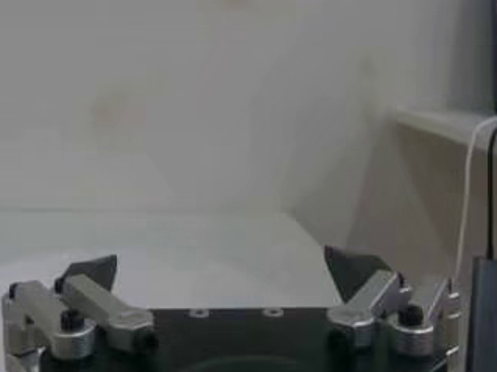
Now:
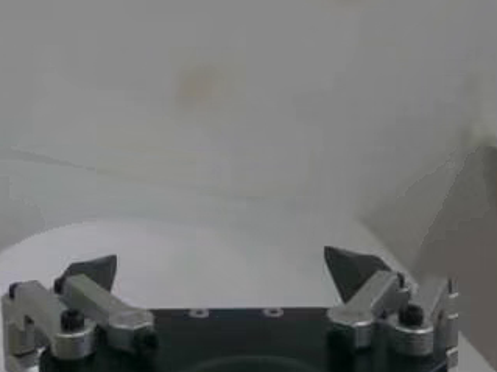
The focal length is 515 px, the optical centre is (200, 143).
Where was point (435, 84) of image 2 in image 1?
[333, 72]
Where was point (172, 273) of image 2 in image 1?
hidden
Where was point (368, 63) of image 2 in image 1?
[267, 62]
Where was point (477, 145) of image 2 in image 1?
[382, 123]
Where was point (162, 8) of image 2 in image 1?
[61, 43]
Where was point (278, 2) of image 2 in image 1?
[171, 19]
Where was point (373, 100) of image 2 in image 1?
[278, 96]
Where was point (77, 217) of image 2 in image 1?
[1, 259]
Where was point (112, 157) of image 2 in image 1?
[39, 194]
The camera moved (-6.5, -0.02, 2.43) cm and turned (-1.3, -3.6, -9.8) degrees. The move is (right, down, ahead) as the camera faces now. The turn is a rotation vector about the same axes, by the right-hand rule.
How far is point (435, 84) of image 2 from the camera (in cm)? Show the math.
In image 1: (333, 72)
Lens distortion: small
Without the rotation = (333, 72) rotated by (1.3, 3.6, 9.8) degrees = (380, 86)
Disparity in x = 380 - 435 = -55 px
Pixels from centre = 380 - 200 = 180 px
Depth = (focal length * move right - pixels from centre * move ahead) / disparity = (515 * (-6.5) - 180 * 2.43) / (-55) = (-3347.5 - 437.4) / (-55) = -3784.9 / (-55) = 68.8 cm
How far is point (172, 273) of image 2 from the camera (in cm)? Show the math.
In image 1: hidden, so can't triangulate
Depth by eye ≈ 44.2 cm
